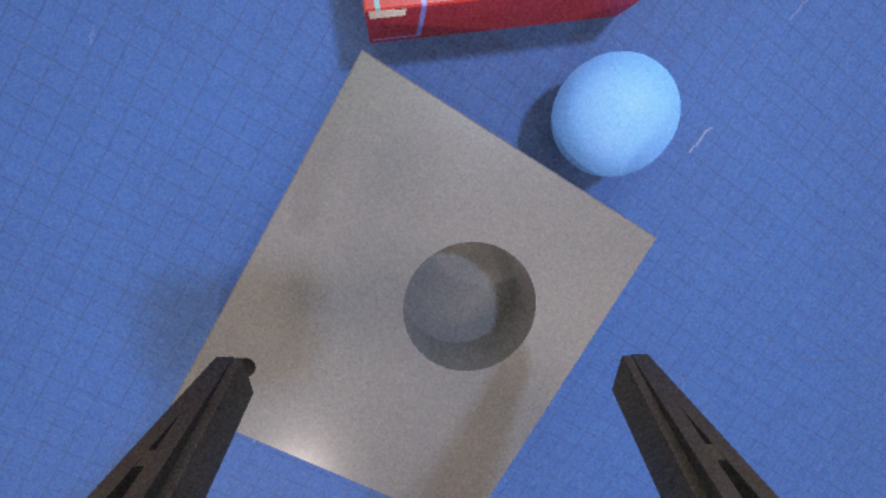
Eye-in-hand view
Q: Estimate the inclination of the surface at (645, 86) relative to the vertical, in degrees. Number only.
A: 70
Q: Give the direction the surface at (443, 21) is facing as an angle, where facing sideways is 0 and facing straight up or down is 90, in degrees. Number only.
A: 0
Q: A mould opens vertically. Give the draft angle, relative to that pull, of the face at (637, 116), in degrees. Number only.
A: 81
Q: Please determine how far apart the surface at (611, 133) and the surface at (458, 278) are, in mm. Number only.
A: 72
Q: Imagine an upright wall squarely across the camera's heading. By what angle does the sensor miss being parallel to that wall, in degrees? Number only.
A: 77
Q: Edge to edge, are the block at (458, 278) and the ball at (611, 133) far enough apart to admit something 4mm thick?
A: Yes
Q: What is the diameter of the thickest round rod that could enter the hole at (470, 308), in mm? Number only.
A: 44
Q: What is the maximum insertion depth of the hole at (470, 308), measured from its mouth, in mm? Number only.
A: 24
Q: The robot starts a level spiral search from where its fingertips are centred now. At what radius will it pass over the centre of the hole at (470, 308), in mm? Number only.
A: 16
